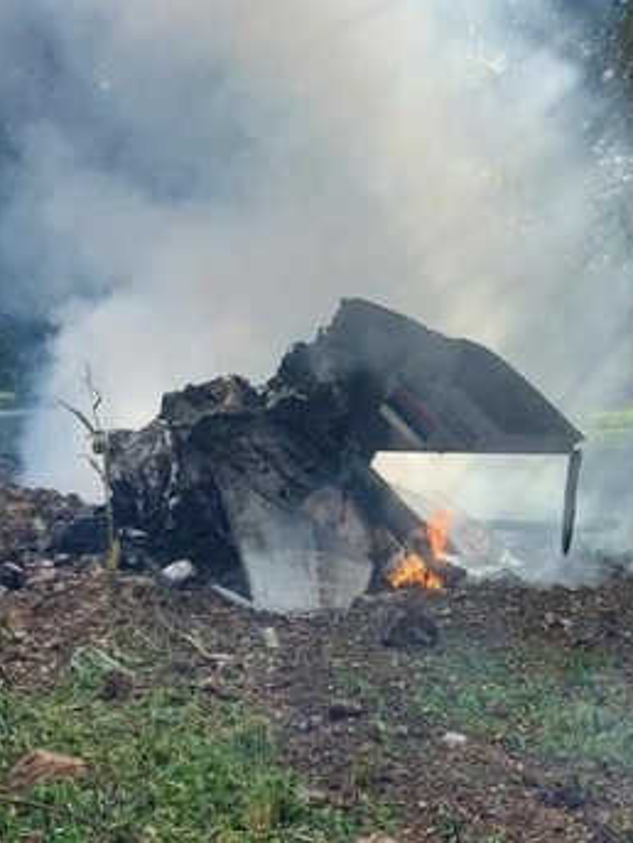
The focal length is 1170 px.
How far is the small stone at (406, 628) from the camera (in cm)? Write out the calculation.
Endpoints: (381, 632), (439, 632)
Actual size ≈ 27.9 cm
Size in the image = 439 - 381 = 58 px
Depth = focal length · actual size / size in the image = 1170 · 27.9 / 58 = 562.8 cm
